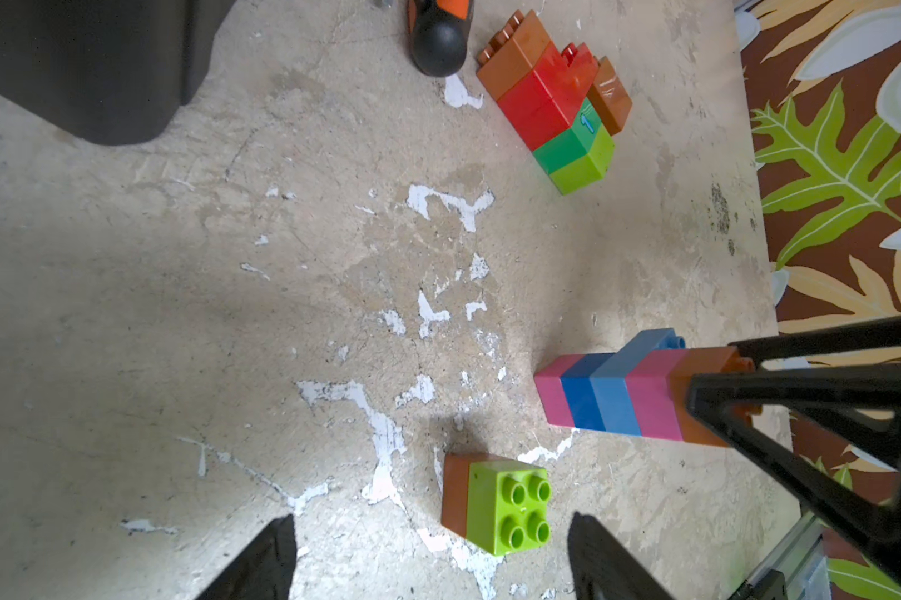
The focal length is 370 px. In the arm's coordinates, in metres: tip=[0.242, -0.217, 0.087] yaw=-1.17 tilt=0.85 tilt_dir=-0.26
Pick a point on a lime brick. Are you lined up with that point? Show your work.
Lime brick: at (510, 491)
Going straight down, the gripper lands at: (334, 481)
Offset right in the picture: about 0.060 m
Offset up in the picture: about -0.004 m
Picture right, in the arm's axes = (cos(yaw), sin(yaw)) = (cos(-1.17), sin(-1.17)) = (0.390, -0.921)
Picture up, in the arm's axes = (-sin(yaw), cos(yaw)) = (0.921, 0.390)
Move = offset right * picture right + offset up * picture up = 0.060 * (0.390, -0.921) + (-0.004) * (0.921, 0.390) = (0.020, -0.057) m
New position = tip + move = (0.242, -0.217) + (0.020, -0.057) = (0.262, -0.274) m
Distance to move = sqrt(0.020^2 + (-0.057)^2) = 0.060 m
Lined up (within 0.02 m)? 0.060 >= 0.02, so no
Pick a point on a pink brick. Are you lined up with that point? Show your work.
Pink brick: at (547, 378)
Going straight down, the gripper lands at: (334, 481)
Offset right in the picture: about 0.125 m
Offset up in the picture: about 0.042 m
Picture right, in the arm's axes = (cos(yaw), sin(yaw)) = (cos(-1.17), sin(-1.17)) = (0.390, -0.921)
Picture up, in the arm's axes = (-sin(yaw), cos(yaw)) = (0.921, 0.390)
Move = offset right * picture right + offset up * picture up = 0.125 * (0.390, -0.921) + 0.042 * (0.921, 0.390) = (0.087, -0.099) m
New position = tip + move = (0.242, -0.217) + (0.087, -0.099) = (0.329, -0.316) m
Distance to move = sqrt(0.087^2 + (-0.099)^2) = 0.132 m
Lined up (within 0.02 m)? 0.132 >= 0.02, so no
